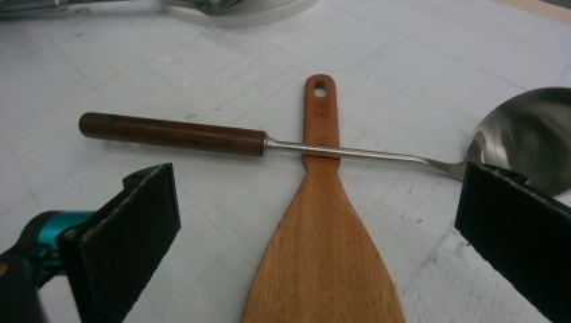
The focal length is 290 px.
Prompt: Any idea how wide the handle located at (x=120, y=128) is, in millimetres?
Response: The handle located at (x=120, y=128): about 16 mm.

